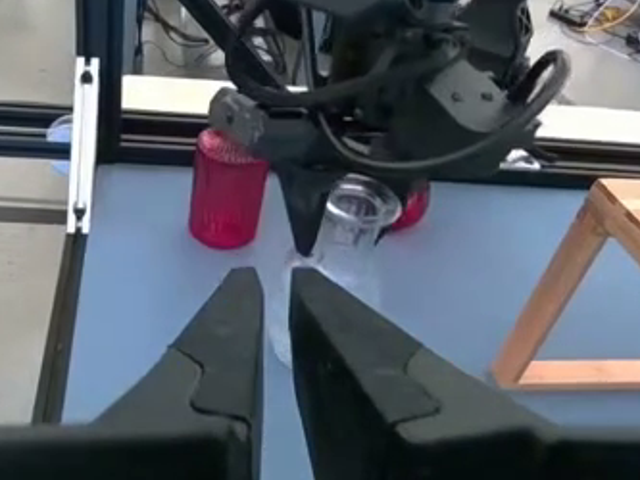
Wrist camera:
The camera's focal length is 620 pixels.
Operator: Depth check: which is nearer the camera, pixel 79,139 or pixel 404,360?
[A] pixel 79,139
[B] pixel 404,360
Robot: B
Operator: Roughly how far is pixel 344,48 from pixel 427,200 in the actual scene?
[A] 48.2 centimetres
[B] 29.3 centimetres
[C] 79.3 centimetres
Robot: B
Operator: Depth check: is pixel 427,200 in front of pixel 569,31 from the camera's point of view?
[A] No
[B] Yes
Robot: B
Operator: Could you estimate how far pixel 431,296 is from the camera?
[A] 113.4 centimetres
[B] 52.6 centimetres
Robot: B
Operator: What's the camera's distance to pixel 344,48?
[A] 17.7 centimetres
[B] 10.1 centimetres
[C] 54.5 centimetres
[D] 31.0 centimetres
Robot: D
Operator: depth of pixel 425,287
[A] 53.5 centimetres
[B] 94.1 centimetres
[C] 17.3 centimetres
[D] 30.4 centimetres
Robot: A
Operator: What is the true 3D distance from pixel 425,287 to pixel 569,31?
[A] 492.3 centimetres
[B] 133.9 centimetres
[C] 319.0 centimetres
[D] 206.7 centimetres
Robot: C
